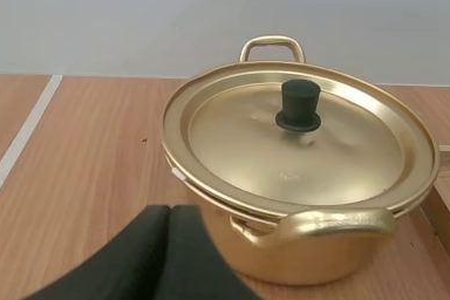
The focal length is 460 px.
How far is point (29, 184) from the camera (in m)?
0.337
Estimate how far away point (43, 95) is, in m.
0.450
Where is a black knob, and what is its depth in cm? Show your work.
Position in the image: (300, 94)
Opposite edges: (298, 80), (298, 130)
Span in the image = 130 - 80 = 50 px
True span ≈ 3.1 cm
Depth = focal length * true span / span in the image = 460 * 3.1 / 50 = 28.5 cm
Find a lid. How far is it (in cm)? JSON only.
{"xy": [274, 137], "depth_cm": 27.0}
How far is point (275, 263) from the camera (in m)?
0.248
